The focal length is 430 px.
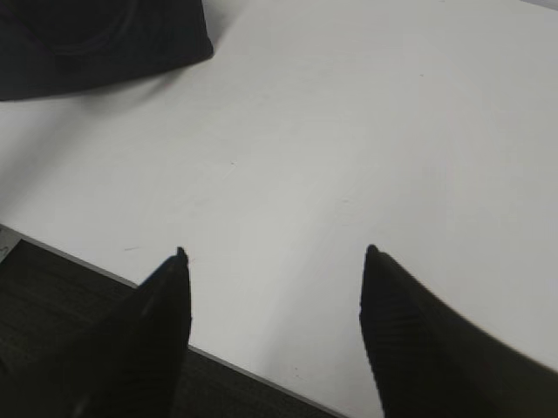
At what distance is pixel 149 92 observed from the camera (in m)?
0.469

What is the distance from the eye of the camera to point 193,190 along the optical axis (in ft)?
1.320

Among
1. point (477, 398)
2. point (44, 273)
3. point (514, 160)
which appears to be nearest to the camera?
point (477, 398)

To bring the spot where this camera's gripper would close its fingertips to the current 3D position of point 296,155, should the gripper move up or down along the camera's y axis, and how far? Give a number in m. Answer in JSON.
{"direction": "up", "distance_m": 0.064}

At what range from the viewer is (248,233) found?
1.248 feet

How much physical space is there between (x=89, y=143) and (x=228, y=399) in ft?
2.595

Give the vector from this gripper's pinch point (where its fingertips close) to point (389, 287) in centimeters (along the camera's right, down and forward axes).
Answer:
(2.6, -0.4, -2.4)

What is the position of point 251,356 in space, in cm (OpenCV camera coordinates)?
(-2.2, 12.3, 32.3)

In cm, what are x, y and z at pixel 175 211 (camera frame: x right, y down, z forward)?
(-9.6, 1.6, 38.9)

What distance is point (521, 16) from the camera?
0.593 metres

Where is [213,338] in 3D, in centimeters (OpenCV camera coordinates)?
(-5.2, 11.1, 32.9)

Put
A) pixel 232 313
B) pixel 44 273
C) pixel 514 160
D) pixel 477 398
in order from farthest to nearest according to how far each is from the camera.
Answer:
pixel 44 273 > pixel 514 160 > pixel 232 313 > pixel 477 398

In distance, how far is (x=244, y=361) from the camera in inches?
12.64

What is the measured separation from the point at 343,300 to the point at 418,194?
5.31 inches

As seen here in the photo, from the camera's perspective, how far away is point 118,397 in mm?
67

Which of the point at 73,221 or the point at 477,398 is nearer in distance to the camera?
the point at 477,398

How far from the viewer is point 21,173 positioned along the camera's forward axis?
40.1 cm

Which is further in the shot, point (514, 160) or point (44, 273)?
point (44, 273)

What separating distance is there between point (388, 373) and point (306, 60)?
0.462 metres

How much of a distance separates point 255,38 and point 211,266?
1.010 ft

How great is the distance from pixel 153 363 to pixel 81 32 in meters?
0.416

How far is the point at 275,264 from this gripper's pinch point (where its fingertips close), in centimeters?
24.8

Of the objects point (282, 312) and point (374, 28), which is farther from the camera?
point (374, 28)

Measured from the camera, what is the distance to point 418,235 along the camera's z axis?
0.390 m

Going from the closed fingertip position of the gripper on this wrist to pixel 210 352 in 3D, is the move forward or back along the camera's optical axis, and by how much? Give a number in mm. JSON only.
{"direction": "forward", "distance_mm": 203}

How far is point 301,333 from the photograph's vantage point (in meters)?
0.335

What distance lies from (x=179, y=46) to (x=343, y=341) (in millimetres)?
349
